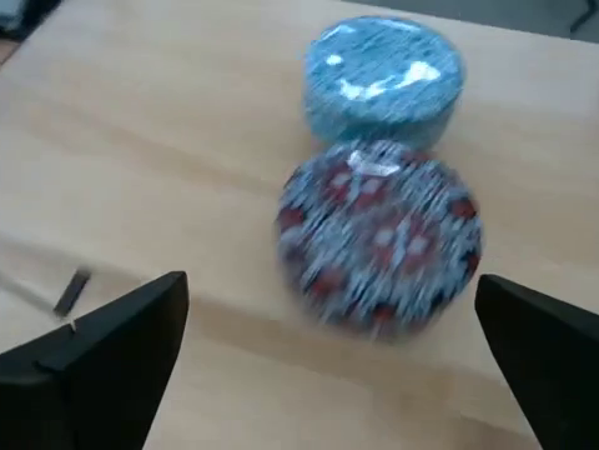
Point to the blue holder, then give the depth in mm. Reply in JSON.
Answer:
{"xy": [383, 76], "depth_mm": 147}

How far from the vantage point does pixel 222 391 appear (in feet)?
0.883

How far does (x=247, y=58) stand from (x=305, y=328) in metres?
0.148

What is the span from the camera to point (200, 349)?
28.3 cm

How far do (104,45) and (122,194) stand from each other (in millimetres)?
104

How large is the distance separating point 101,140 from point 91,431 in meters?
0.147

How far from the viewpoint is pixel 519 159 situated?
183mm

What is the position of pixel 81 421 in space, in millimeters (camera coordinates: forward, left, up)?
(63, 34, -31)

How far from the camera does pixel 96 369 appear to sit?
0.219ft

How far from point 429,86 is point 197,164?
99 millimetres

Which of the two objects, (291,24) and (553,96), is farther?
(291,24)

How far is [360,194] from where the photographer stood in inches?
4.98

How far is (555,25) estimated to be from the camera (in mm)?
1787

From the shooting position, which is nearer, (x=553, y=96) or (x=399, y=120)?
(x=399, y=120)

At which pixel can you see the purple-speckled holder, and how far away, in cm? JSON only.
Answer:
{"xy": [379, 235], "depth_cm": 12.0}

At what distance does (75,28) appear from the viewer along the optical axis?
22.6 cm

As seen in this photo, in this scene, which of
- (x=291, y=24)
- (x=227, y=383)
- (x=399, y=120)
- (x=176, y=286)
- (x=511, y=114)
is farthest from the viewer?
(x=227, y=383)

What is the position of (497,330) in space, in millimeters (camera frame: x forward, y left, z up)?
(98, -48, -26)

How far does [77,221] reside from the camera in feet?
0.523
